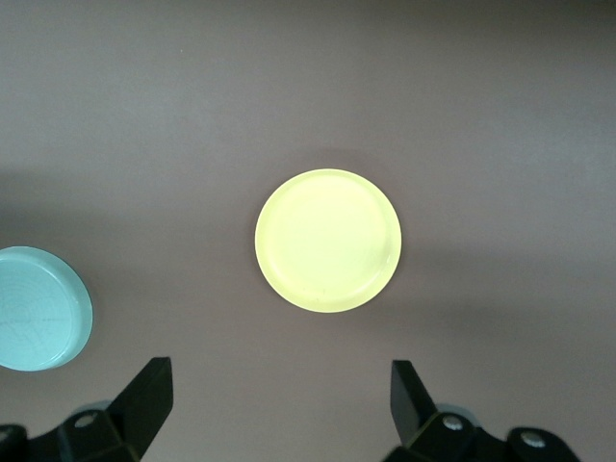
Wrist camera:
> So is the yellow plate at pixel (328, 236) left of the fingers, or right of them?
right
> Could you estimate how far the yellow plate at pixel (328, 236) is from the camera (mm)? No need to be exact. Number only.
485
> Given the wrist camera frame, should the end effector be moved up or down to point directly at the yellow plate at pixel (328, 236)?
up
